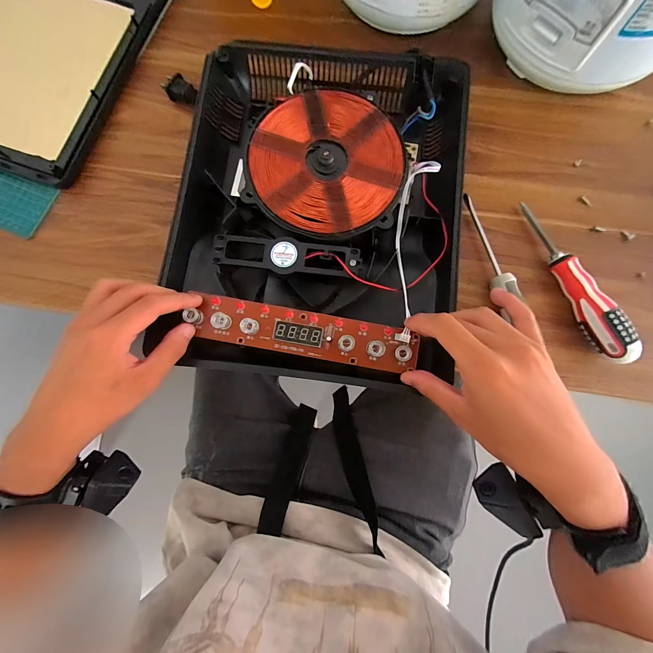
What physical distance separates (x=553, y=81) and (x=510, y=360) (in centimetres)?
36.0

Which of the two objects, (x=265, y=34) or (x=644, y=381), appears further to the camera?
(x=265, y=34)

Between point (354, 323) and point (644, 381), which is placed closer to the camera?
point (354, 323)

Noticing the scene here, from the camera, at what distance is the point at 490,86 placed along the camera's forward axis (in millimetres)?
386

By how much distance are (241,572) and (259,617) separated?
1.66 inches

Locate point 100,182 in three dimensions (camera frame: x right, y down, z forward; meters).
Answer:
(-0.262, -0.167, 0.364)

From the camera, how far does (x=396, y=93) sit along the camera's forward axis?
353mm

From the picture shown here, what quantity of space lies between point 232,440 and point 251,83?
465mm

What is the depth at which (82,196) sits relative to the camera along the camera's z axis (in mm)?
362

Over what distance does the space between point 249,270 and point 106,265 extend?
0.573 ft

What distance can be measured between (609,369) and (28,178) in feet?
2.17

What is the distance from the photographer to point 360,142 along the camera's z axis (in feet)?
1.02

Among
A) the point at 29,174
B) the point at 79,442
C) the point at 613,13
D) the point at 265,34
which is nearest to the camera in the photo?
the point at 79,442

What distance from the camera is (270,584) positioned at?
28.9cm

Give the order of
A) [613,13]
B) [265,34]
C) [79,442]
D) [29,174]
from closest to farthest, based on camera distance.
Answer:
[79,442]
[613,13]
[29,174]
[265,34]

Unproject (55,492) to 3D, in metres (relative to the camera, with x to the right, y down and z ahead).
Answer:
(-0.210, 0.129, 0.243)

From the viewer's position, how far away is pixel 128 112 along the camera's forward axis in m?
0.37

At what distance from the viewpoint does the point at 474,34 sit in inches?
15.27

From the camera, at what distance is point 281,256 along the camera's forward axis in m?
0.30

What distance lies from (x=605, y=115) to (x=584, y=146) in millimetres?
51

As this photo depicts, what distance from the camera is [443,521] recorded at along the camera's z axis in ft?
1.39

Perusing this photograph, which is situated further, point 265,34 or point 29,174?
point 265,34

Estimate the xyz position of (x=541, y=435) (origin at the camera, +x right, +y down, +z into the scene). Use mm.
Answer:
(130, 66, 190)
